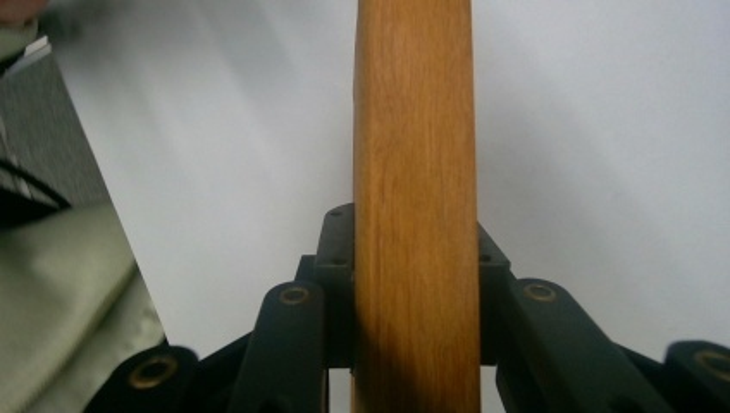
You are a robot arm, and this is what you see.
lens-to-spot at (594, 145) distance ... 209 millimetres
closest to lens, the spot at (157, 24) or the spot at (532, 81) ... the spot at (532, 81)
the spot at (212, 86) distance from viewpoint ... 240 millimetres
